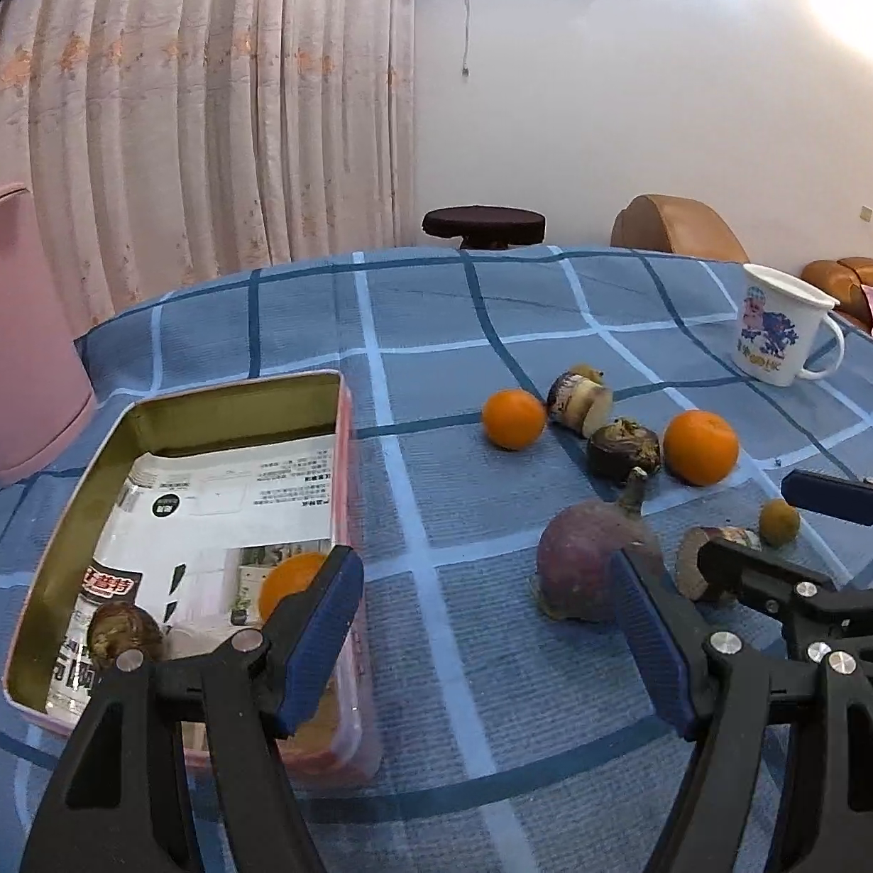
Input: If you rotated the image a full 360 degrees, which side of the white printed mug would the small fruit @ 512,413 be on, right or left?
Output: left
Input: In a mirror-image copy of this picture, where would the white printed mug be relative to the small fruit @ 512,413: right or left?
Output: left
